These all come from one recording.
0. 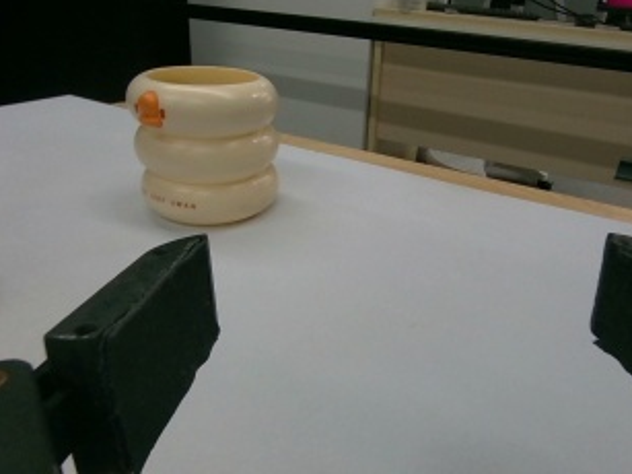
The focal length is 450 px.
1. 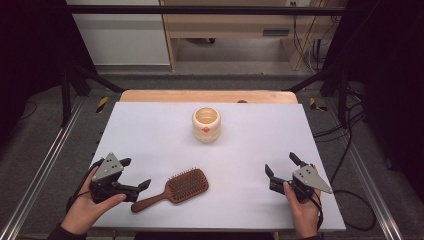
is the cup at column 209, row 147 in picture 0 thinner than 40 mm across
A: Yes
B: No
B
